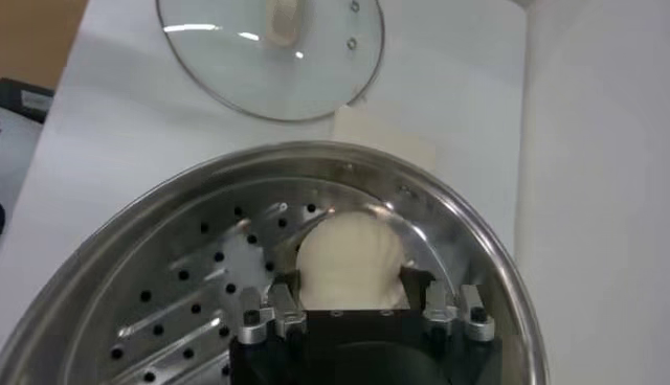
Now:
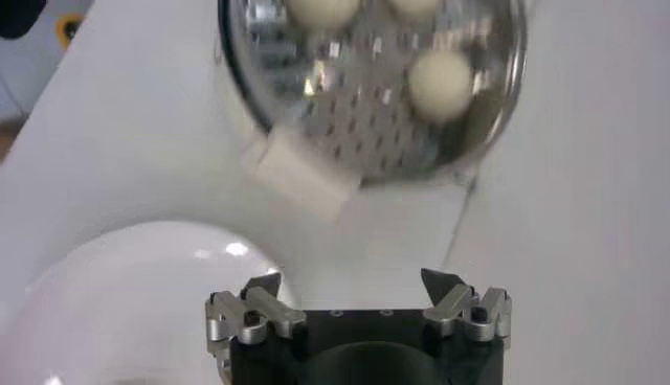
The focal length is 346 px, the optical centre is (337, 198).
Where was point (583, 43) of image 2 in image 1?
[606, 173]
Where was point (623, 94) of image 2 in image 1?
out of view
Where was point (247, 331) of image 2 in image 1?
on the gripper
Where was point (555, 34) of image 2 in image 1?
[563, 151]
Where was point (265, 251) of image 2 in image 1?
out of view
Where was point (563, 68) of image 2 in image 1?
[589, 207]
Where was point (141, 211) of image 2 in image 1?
out of view
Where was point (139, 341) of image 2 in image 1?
out of view
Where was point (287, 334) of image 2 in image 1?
on the gripper
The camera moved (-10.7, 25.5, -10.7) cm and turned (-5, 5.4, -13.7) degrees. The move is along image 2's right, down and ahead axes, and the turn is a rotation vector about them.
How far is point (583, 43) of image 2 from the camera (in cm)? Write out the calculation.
In image 1: (606, 173)
Lens distortion: small
Corrected for the turn = (606, 173) rotated by (5, -5.4, 13.7) degrees = (560, 202)
Parallax in y = 202 - 43 = 159 px
Pixels from centre = 202 - 198 = 4 px
Depth = (focal length * move down - pixels from centre * move ahead) / parallax = (346 * 25.5 - 4 * (-10.7)) / 159 = (8823 - (-42.8)) / 159 = 8865.8 / 159 = 55.8 cm
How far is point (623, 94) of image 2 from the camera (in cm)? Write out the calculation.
In image 1: out of view, so can't triangulate
Depth ≈ 46.3 cm
